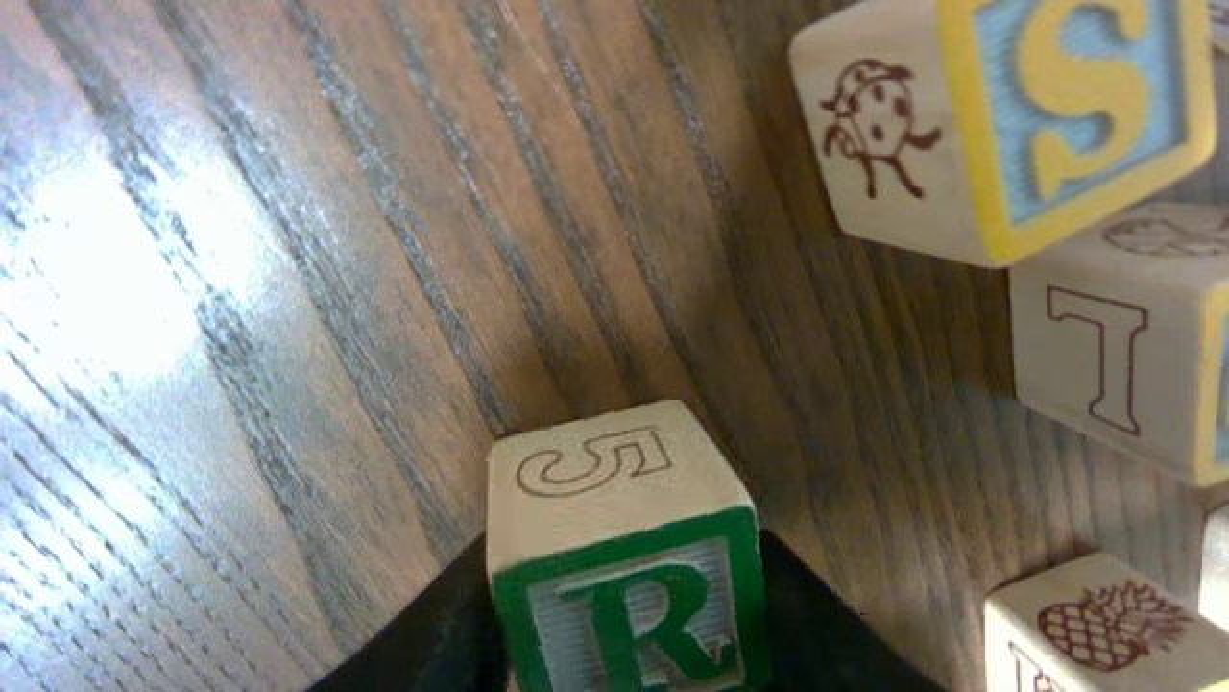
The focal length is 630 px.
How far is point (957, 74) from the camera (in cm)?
6.0
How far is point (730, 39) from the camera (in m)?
0.083
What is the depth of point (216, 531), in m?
0.088
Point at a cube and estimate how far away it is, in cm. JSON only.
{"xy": [621, 518], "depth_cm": 7.3}
